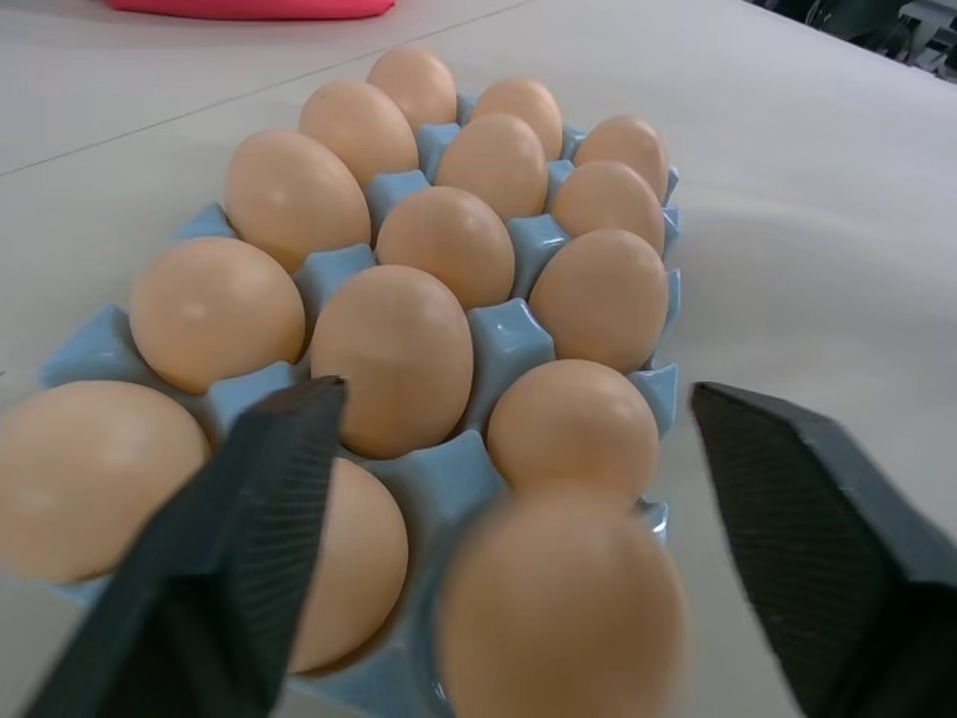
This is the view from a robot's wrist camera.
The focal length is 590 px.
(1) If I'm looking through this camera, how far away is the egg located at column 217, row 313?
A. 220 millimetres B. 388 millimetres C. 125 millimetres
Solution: C
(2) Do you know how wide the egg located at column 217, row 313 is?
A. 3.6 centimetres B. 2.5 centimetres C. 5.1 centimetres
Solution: A
